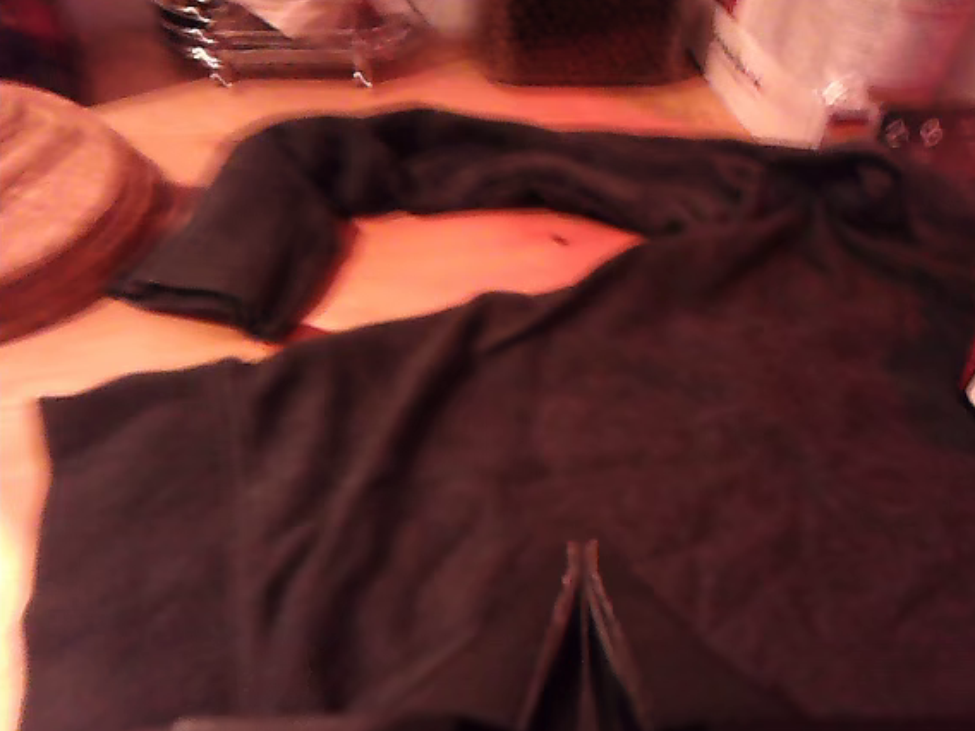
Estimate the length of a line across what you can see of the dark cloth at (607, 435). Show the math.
Physical size: about 37.9 cm
Opposite edges: (54, 465), (971, 416)
Size in pixels = sqrt((971 - 54)^2 + (465 - 416)^2) = 918 px
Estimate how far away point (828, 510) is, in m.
0.310
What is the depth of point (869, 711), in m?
0.256
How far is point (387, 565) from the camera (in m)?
0.263
